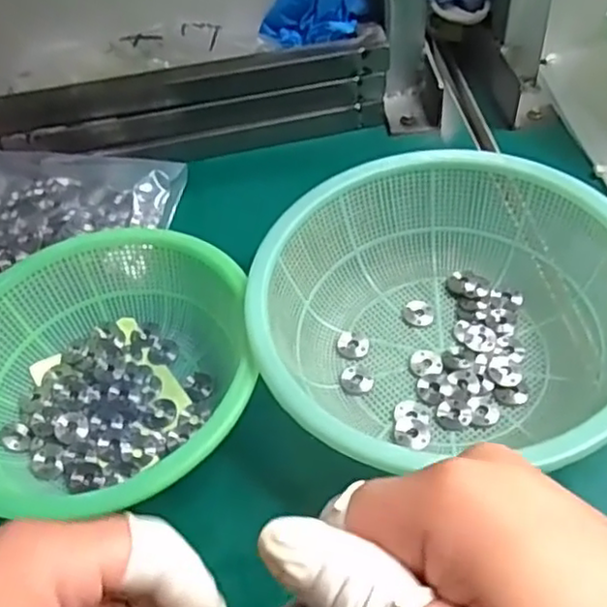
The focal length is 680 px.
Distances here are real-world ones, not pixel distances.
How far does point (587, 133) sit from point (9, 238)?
1.315 ft

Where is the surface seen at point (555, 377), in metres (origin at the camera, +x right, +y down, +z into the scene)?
(0.128, 0.037, 0.349)

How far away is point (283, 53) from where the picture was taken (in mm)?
479

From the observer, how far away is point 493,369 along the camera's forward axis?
1.161ft

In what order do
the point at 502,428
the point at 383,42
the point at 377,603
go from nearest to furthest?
the point at 377,603
the point at 502,428
the point at 383,42

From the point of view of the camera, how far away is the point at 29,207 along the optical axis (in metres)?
0.46

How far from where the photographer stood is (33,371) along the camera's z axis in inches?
14.93

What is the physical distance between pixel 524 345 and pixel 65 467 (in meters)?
0.25

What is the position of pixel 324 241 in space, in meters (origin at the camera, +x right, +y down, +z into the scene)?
(0.012, -0.035, 0.380)

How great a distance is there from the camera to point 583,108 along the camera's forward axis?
494 mm

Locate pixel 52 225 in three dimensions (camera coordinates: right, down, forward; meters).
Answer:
(-0.164, -0.051, 0.442)

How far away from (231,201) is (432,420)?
22.2cm

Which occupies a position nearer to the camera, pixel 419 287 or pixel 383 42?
pixel 419 287

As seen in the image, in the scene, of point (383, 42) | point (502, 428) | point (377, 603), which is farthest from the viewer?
point (383, 42)

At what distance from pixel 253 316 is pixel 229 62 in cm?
24.4

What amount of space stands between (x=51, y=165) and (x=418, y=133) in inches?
10.52

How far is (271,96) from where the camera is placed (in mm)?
491

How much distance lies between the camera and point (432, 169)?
38.0cm

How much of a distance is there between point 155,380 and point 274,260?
95 mm

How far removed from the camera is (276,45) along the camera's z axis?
481 mm

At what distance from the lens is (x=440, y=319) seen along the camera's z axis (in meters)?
0.38

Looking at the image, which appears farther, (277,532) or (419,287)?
(419,287)

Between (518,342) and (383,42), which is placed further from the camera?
(383,42)
